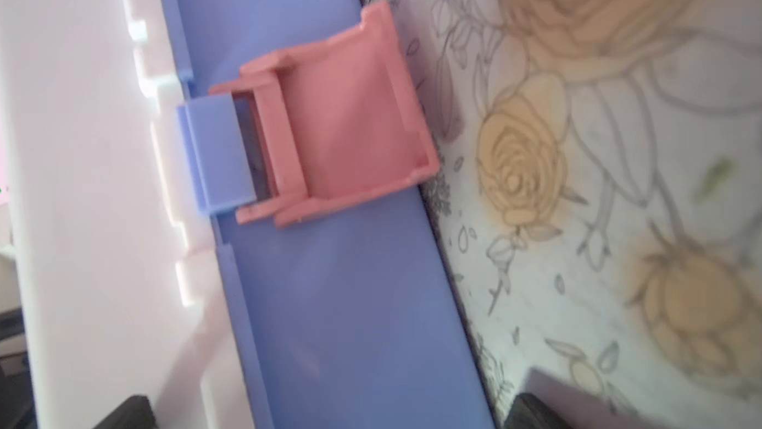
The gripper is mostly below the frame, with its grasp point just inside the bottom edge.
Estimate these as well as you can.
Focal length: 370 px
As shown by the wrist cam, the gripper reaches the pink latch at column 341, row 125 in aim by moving up.
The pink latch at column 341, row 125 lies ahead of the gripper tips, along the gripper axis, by five centimetres.
